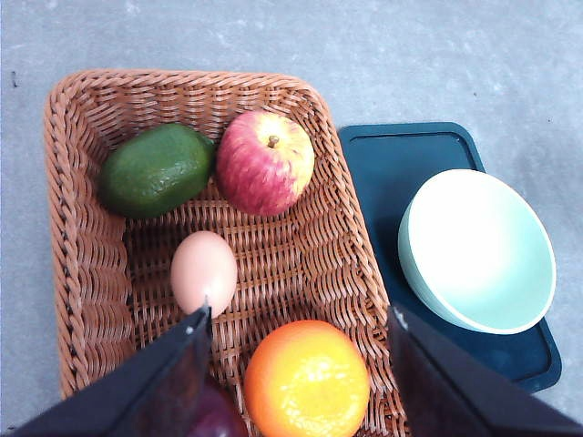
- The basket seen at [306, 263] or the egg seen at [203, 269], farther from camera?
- The basket.
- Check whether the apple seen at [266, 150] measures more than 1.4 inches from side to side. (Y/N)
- Y.
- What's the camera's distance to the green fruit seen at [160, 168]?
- 26.9 centimeters.
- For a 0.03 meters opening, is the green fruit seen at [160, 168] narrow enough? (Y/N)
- N.
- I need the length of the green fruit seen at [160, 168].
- 8.5 centimeters.
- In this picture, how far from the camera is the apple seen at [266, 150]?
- 27.9 centimeters.
